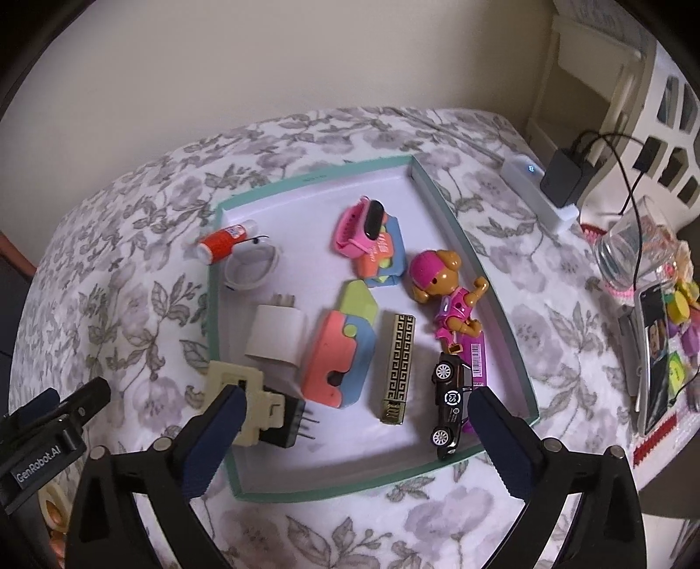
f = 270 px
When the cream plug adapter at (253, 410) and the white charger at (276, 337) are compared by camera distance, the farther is the white charger.
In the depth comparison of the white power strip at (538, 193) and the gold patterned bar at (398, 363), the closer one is the gold patterned bar.
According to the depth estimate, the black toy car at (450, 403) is 15 cm from the camera.
